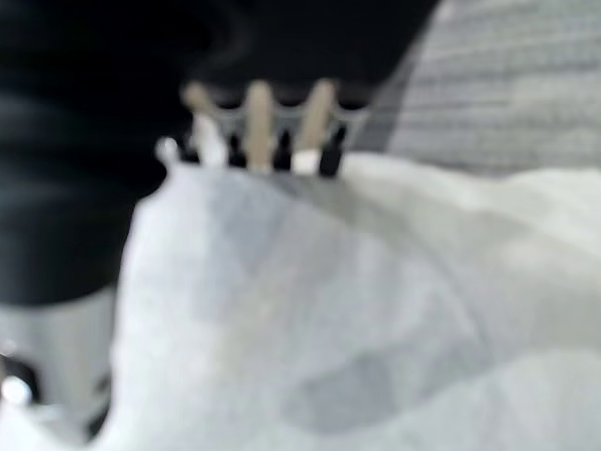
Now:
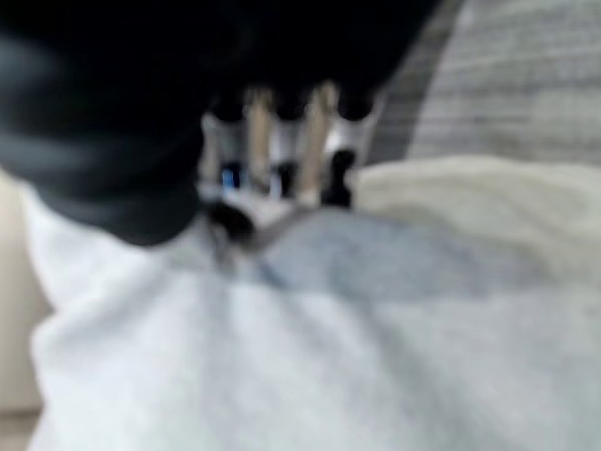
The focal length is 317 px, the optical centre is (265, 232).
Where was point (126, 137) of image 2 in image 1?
on the gripper
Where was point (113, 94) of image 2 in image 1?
on the gripper
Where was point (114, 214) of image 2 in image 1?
on the gripper
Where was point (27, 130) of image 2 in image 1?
on the gripper
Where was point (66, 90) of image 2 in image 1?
on the gripper
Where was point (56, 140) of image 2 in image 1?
on the gripper
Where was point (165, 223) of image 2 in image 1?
on the gripper
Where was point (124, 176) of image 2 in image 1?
on the gripper
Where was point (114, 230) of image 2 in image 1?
on the gripper
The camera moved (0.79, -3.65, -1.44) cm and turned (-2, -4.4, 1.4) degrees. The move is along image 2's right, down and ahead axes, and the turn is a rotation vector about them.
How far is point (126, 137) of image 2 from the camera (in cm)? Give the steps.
In image 1: it moves with the camera, so can't triangulate
Estimated depth ≈ 5.7 cm
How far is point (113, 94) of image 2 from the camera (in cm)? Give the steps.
In image 1: it moves with the camera, so can't triangulate
Estimated depth ≈ 5.1 cm
